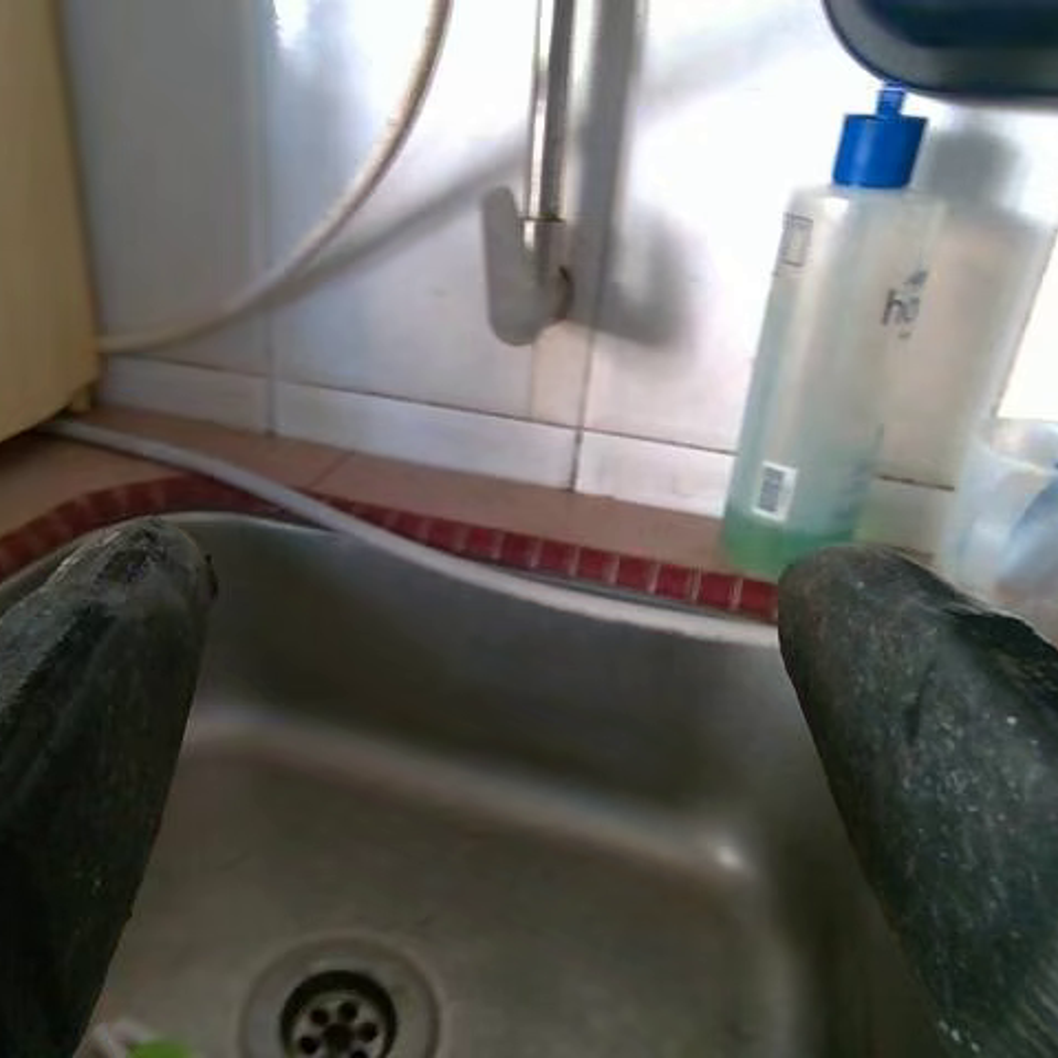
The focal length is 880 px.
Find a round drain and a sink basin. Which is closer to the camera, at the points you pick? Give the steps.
Round drain: pixel (340, 997), depth ≈ 40.6 cm
Sink basin: pixel (477, 821), depth ≈ 47.8 cm
Comparison: 40.6 < 47.8
Closer to the camera: round drain
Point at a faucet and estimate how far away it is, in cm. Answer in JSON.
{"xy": [525, 236], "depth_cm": 40.9}
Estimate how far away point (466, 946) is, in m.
0.42
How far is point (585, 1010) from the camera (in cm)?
39.6
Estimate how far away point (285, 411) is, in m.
0.55
